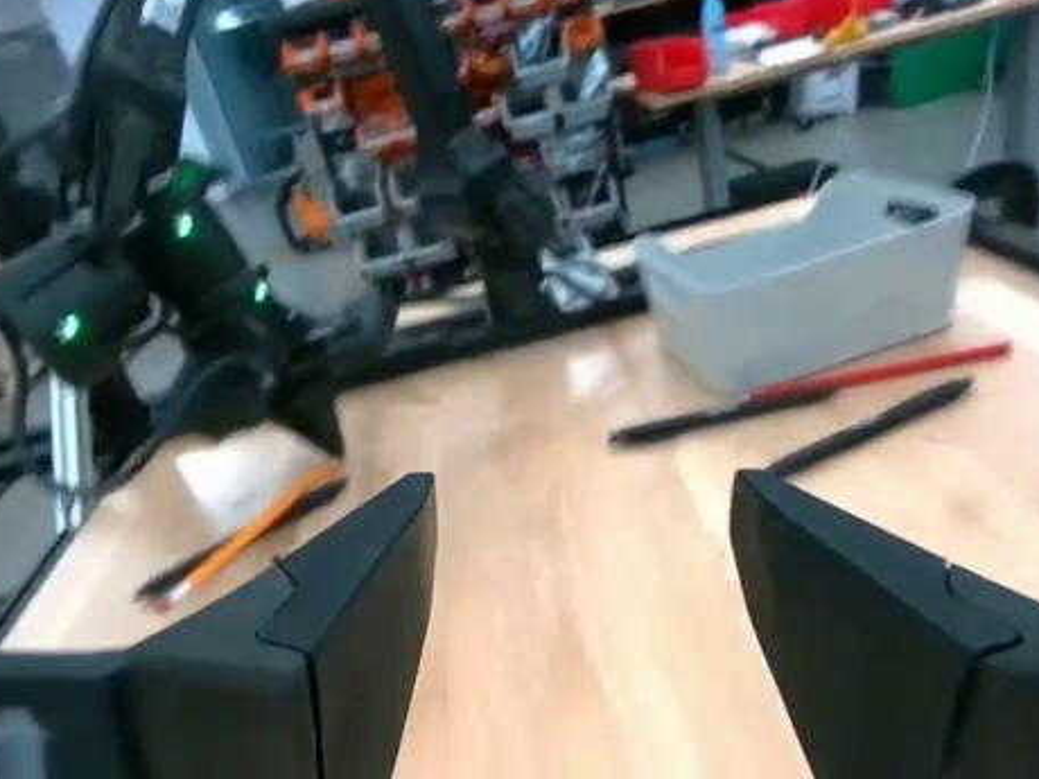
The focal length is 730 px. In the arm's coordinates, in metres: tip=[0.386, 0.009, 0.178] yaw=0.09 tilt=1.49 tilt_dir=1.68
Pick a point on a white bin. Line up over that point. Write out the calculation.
White bin: at (782, 301)
Going straight down, the gripper lands: below the picture
Gap right in the picture ≈ 0.128 m
Gap up in the picture ≈ 0.333 m
Picture right, in the arm's axes = (cos(yaw), sin(yaw)) = (cos(0.09), sin(0.09)) = (0.996, 0.090)
Picture up, in the arm's axes = (-sin(yaw), cos(yaw)) = (-0.090, 0.996)
Move = gap right × picture right + gap up × picture up = 0.128 × (0.996, 0.090) + 0.333 × (-0.090, 0.996) = (0.098, 0.343) m
Target = tip + move = (0.386, 0.009) + (0.098, 0.343) = (0.484, 0.352) m
Length of the move = √(0.098² + 0.343²) = 0.357 m
Lined up before the move (within 0.02 m)? 0.357 ≥ 0.02, so no
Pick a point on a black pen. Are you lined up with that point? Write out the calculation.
Black pen: at (947, 394)
Going straight down, the gripper lands: below the picture
Gap right in the picture ≈ 0.201 m
Gap up in the picture ≈ 0.282 m
Picture right, in the arm's axes = (cos(yaw), sin(yaw)) = (cos(0.09), sin(0.09)) = (0.996, 0.090)
Picture up, in the arm's axes = (-sin(yaw), cos(yaw)) = (-0.090, 0.996)
Move = gap right × picture right + gap up × picture up = 0.201 × (0.996, 0.090) + 0.282 × (-0.090, 0.996) = (0.175, 0.299) m
Target = tip + move = (0.386, 0.009) + (0.175, 0.299) = (0.561, 0.308) m
Length of the move = √(0.175² + 0.299²) = 0.346 m
Lined up (within 0.02 m)? 0.346 ≥ 0.02, so no
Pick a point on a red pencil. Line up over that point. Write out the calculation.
Red pencil: at (872, 373)
Going straight down, the gripper lands: below the picture
Gap right in the picture ≈ 0.176 m
Gap up in the picture ≈ 0.321 m
Picture right, in the arm's axes = (cos(yaw), sin(yaw)) = (cos(0.09), sin(0.09)) = (0.996, 0.090)
Picture up, in the arm's axes = (-sin(yaw), cos(yaw)) = (-0.090, 0.996)
Move = gap right × picture right + gap up × picture up = 0.176 × (0.996, 0.090) + 0.321 × (-0.090, 0.996) = (0.146, 0.336) m
Target = tip + move = (0.386, 0.009) + (0.146, 0.336) = (0.532, 0.345) m
Length of the move = √(0.146² + 0.336²) = 0.366 m
Lined up before the move (within 0.02 m)? 0.366 ≥ 0.02, so no
